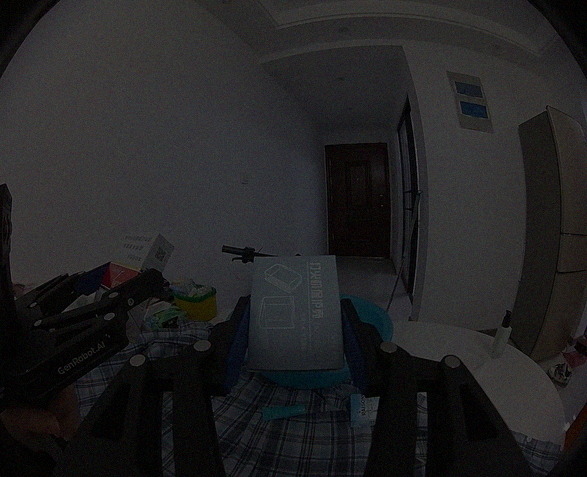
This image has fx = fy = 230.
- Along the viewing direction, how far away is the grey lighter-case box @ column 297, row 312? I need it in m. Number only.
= 0.11
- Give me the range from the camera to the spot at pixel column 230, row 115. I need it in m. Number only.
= 1.26
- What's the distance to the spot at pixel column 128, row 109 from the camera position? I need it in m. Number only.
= 0.59
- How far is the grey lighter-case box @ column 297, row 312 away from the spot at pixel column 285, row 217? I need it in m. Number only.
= 2.17
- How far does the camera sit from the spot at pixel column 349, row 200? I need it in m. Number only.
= 4.09
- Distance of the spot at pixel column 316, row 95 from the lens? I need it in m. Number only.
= 2.36
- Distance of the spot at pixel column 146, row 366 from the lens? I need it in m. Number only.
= 0.06
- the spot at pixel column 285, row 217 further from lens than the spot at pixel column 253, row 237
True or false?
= True.
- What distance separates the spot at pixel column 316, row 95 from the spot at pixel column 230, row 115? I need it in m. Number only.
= 1.66
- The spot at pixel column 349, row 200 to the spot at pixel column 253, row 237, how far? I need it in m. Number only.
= 2.89
